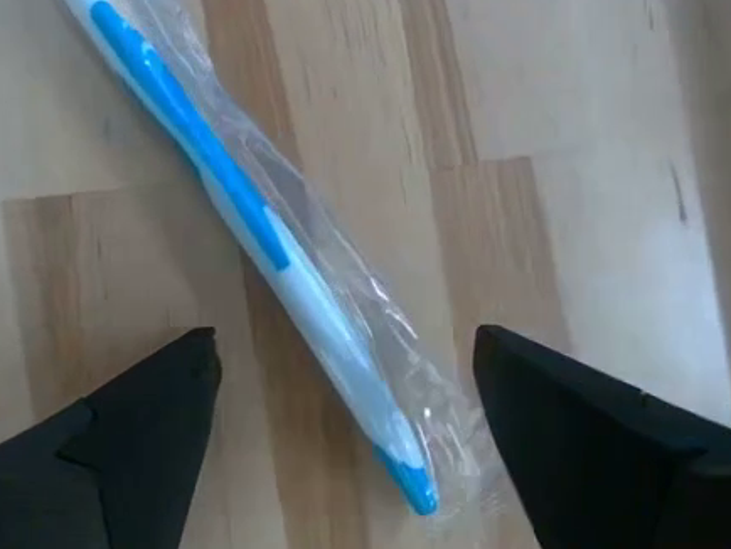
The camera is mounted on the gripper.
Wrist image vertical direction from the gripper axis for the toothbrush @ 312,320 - Up
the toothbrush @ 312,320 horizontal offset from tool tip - Left: 0.9 cm
